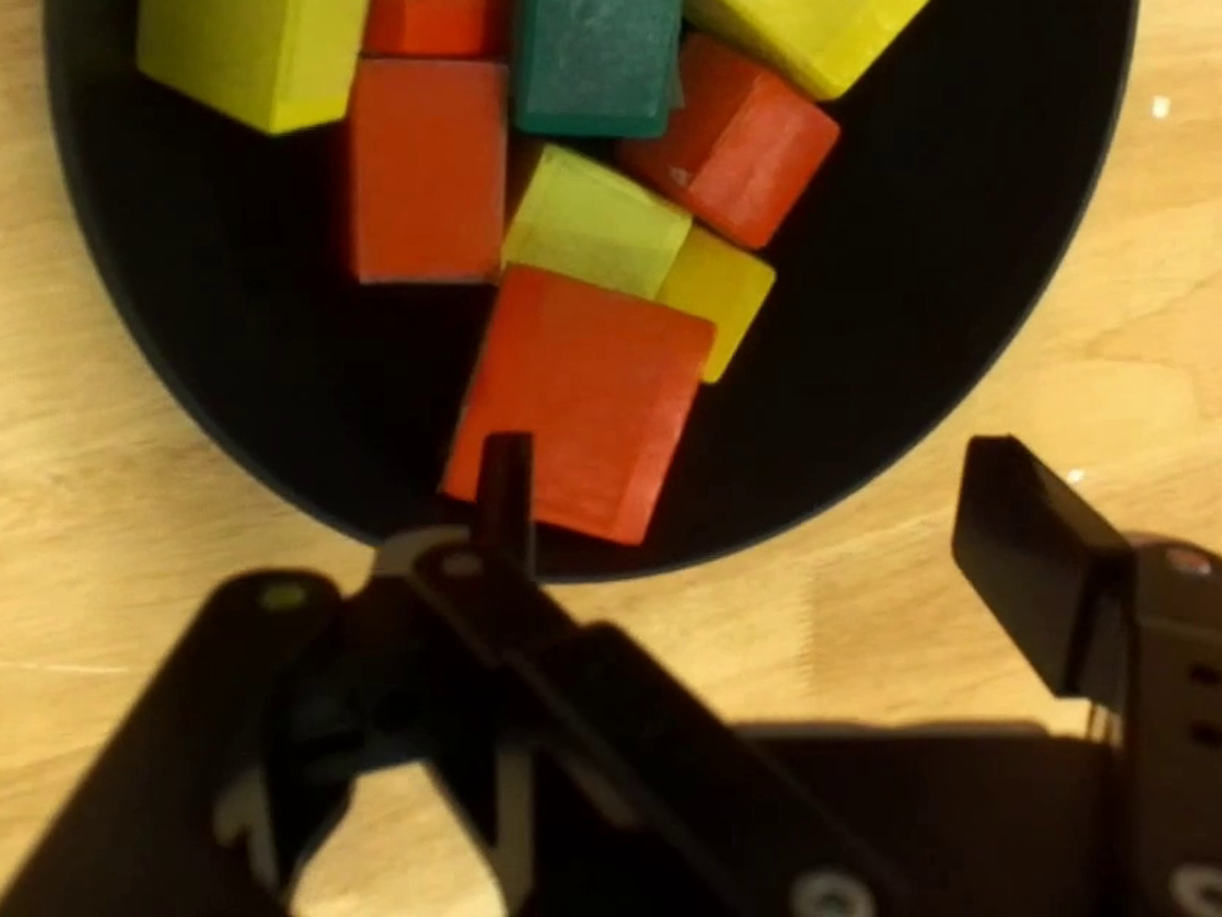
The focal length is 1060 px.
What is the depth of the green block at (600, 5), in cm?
18.2
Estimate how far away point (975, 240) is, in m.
0.208
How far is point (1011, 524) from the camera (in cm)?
14.9
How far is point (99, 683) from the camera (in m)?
0.252
